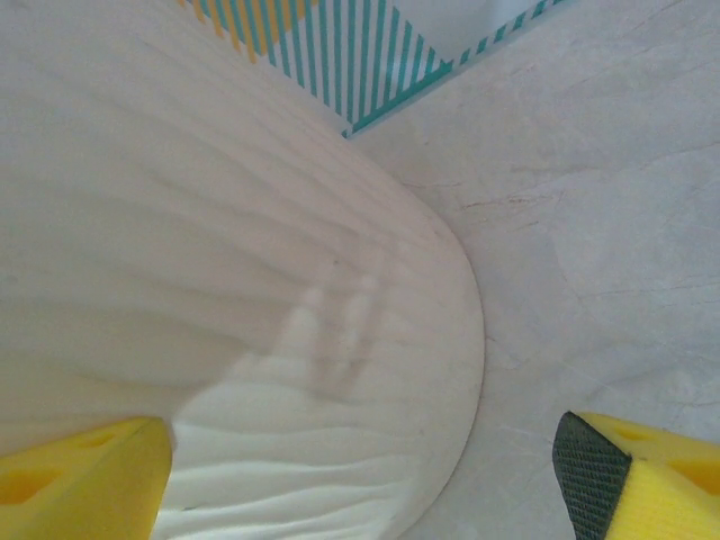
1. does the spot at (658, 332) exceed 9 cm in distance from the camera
Yes
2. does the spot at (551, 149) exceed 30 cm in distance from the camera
No
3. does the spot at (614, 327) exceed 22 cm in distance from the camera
No
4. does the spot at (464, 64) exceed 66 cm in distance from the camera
No
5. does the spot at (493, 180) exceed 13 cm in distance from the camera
Yes
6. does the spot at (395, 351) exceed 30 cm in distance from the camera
No
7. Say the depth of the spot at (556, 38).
22.9 cm
